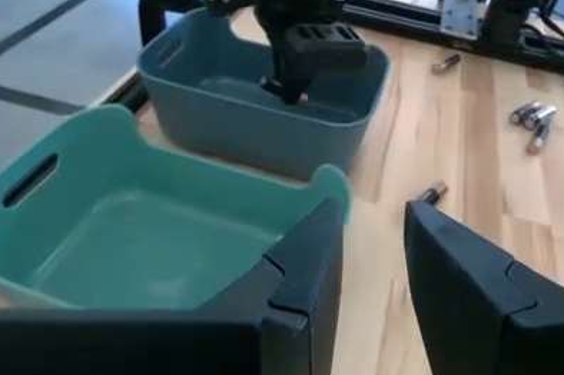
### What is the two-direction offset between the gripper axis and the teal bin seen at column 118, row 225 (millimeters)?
Shift 173 millimeters to the left and 120 millimeters down.

